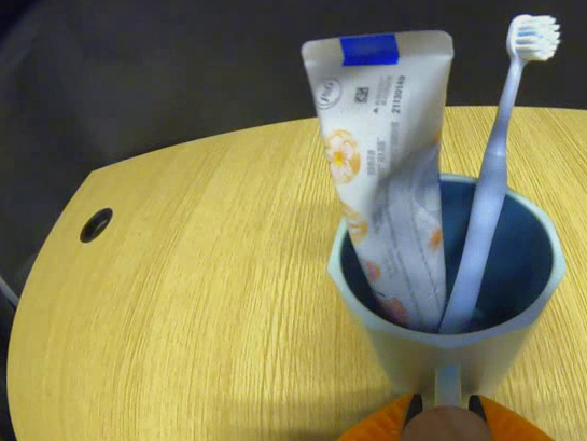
> farther from camera: the pale wood-grain table at x=186, y=313 or the point at x=299, y=100?
The point at x=299, y=100.
> how much deeper in the frame is the point at x=376, y=384 than the point at x=429, y=436
No need to be exact.
Roughly 11 centimetres.
> What's the depth of the point at x=528, y=435 in this frame? No need to be exact.
Roughly 7 centimetres.
> In terms of distance to the camera, which is greater: the point at x=556, y=123 or the point at x=561, y=170?
The point at x=556, y=123.
